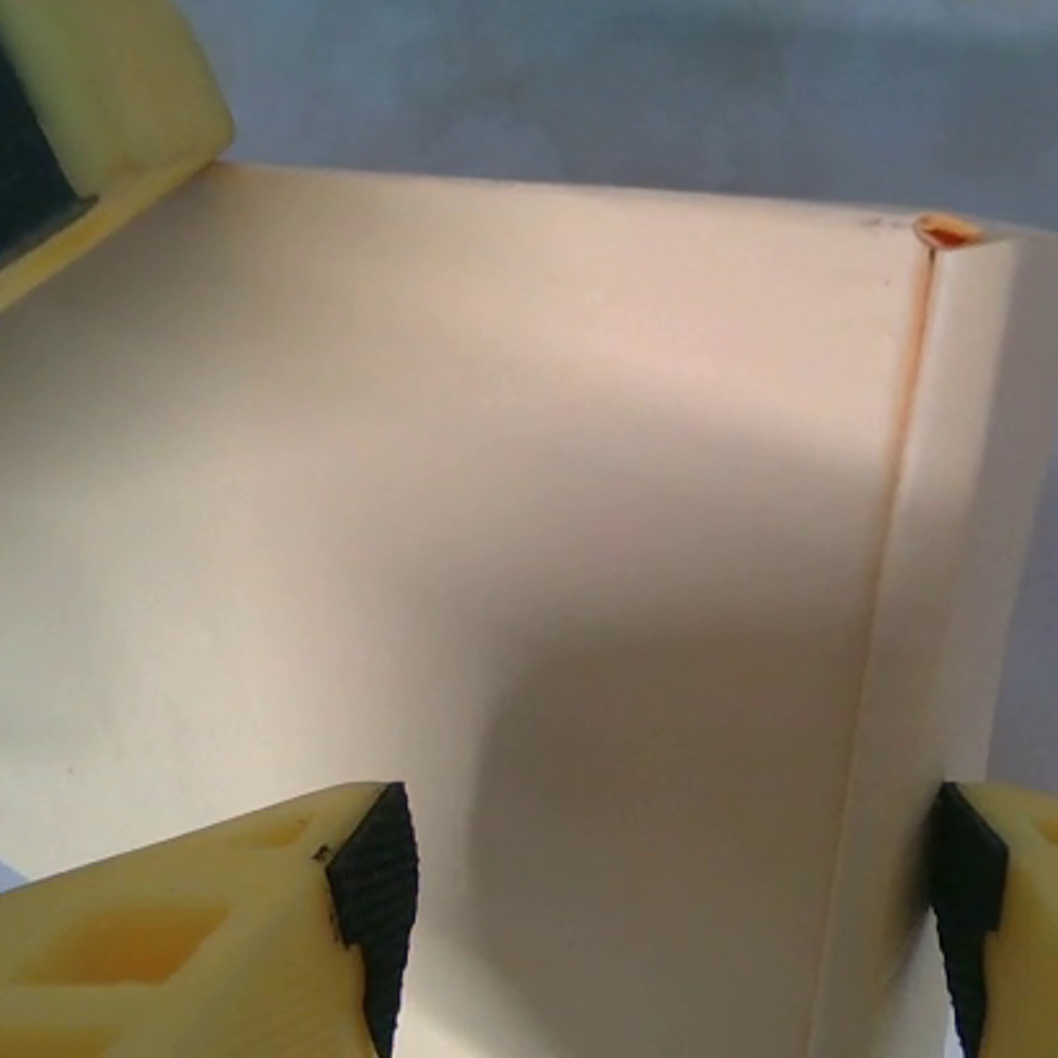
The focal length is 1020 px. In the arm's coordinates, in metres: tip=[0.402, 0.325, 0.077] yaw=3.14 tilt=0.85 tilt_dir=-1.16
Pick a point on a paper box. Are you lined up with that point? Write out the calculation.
Paper box: pixel (437, 543)
Where the gripper would land if it went straight down: (673, 833)
Offset right in the image ≈ -0.021 m
Offset up in the image ≈ 0.027 m
Image right, in the arm's axes = (cos(yaw), sin(yaw)) = (cos(3.14), sin(3.14)) = (-1.000, 0.002)
Image up, in the arm's axes = (-sin(yaw), cos(yaw)) = (-0.002, -1.000)
Move = offset right × image right + offset up × image up = -0.021 × (-1.000, 0.002) + 0.027 × (-0.002, -1.000) = (0.021, -0.027) m
Goal = tip + move = (0.402, 0.325) + (0.021, -0.027) = (0.423, 0.298) m
Distance to move = √(0.021² + (-0.027)²) = 0.034 m
Lined up (within 0.02 m)? 0.034 ≥ 0.02, so no
